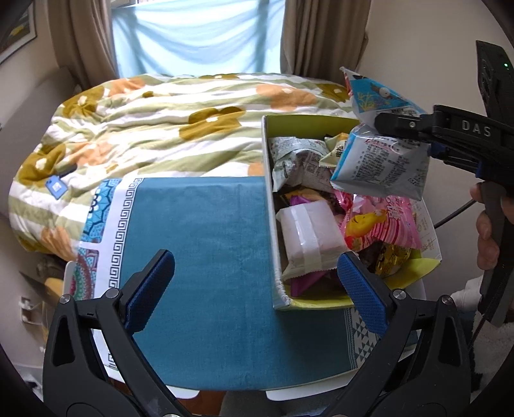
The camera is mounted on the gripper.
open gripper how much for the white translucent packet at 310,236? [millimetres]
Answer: Just about 66 millimetres.
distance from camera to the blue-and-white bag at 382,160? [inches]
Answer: 5.7 inches from the camera.
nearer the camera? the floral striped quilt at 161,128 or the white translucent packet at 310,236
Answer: The white translucent packet is closer.
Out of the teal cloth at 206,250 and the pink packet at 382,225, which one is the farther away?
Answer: The farther one is the teal cloth.
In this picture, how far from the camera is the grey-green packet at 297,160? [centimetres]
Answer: The camera is 29.6 centimetres from the grey-green packet at 297,160.
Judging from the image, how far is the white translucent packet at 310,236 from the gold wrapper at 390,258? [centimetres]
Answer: That's roughly 15.6 centimetres.
